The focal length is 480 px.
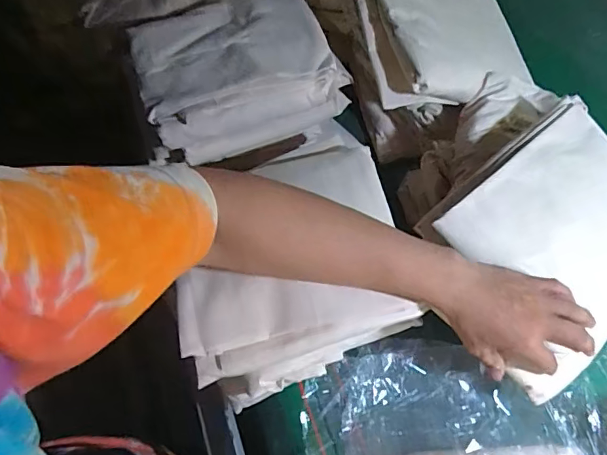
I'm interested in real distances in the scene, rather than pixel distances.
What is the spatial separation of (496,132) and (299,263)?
12.79 inches

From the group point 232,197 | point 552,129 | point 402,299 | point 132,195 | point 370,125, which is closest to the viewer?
point 132,195

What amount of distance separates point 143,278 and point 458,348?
15.44 inches

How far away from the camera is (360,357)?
0.556 metres

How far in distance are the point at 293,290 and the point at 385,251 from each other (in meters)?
0.099

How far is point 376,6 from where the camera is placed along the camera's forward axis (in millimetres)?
610

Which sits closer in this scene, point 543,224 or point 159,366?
point 543,224

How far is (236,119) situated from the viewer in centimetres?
55.9

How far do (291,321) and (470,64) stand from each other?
0.406 meters

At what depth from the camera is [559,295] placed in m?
0.441

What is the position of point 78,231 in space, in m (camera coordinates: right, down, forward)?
(-0.128, 0.003, 0.286)

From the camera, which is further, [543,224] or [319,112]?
[319,112]

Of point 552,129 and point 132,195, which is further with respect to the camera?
point 552,129

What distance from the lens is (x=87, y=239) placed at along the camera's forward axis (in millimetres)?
289

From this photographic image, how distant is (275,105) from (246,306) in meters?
0.251

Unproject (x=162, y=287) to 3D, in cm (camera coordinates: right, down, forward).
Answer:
(-10.1, 4.4, 35.1)

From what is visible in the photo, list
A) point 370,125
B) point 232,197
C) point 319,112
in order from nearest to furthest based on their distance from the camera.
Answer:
1. point 232,197
2. point 319,112
3. point 370,125

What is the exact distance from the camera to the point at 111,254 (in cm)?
30.7

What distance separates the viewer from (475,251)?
458 millimetres

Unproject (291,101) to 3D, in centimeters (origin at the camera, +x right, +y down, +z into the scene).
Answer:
(-1.3, -14.8, 57.2)

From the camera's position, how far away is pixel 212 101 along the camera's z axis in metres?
0.540

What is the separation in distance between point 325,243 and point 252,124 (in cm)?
23.6

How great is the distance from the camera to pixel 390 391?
0.554 metres
